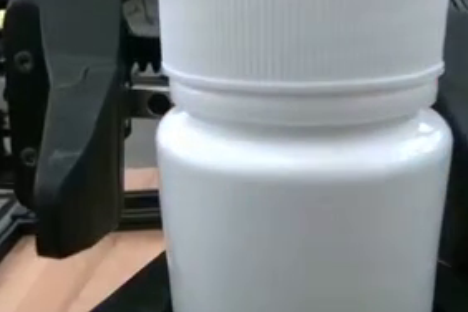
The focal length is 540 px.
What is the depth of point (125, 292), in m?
0.082
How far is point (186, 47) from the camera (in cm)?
6.2
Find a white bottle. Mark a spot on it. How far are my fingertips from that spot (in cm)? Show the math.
Where the fingertips would meet: at (279, 260), depth ≈ 11.0 cm
White bottle: at (304, 136), depth ≈ 6.0 cm
Forward = object depth − fingertip depth = 6.0 − 11.0 = -5.0 cm
Right of the fingertips ≈ -0.2 cm
Down from the fingertips ≈ -2.2 cm
Distance = √(forward² + right² + down²) = √((-5.0)² + (-0.2)² + (-2.2)²) = 5.5 cm
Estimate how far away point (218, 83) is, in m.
0.060
